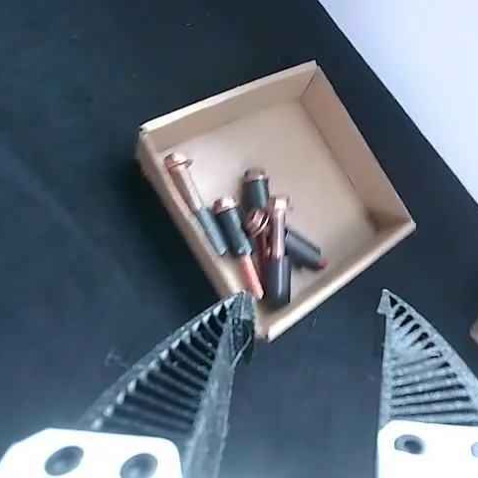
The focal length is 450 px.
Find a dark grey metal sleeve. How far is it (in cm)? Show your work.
Pixel: (205, 216)
Opposite edges: (201, 209), (224, 253)
Size in the image = √((224 - 201)² + (253 - 209)²) = 50 px
Physical size ≈ 3.6 cm
Depth = focal length × physical size / size in the image = 450 × 3.6 / 50 = 32.4 cm
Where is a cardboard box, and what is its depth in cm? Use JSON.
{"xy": [285, 123], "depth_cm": 39.1}
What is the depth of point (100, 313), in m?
0.299
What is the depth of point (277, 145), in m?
0.383
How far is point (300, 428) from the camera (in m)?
0.334
